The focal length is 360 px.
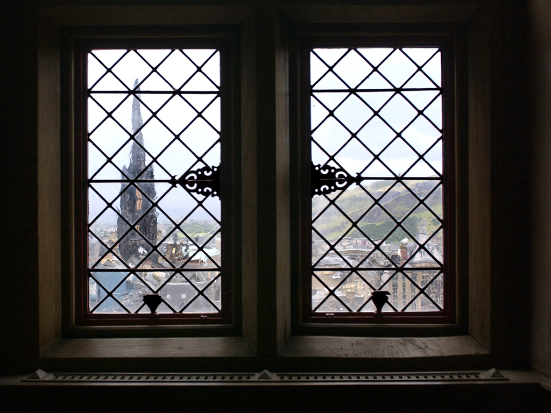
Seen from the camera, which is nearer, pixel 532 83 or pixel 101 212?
pixel 532 83

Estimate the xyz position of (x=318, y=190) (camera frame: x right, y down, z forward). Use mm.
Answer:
(169, -65, 1410)

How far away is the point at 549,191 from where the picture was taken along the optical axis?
114 cm

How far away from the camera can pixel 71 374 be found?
4.06ft

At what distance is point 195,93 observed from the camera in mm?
1426

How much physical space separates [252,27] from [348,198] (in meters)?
0.73

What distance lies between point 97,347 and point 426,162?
143 centimetres

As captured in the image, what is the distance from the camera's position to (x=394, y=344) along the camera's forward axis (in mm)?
1308

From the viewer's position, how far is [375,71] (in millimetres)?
1421

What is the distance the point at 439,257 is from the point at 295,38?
40.6 inches

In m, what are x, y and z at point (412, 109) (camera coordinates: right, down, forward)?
(0.54, -0.38, 1.41)

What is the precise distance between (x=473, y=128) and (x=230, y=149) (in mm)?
918

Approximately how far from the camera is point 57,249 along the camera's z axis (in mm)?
1359

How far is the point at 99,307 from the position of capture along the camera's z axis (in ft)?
4.68

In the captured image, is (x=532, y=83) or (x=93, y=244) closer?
(x=532, y=83)

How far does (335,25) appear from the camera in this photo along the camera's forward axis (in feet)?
4.54

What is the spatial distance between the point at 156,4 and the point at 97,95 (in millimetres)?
433

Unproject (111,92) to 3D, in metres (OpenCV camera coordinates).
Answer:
(-0.66, -0.46, 1.43)

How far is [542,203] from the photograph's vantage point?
1166 millimetres

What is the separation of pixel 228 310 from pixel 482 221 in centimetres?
100
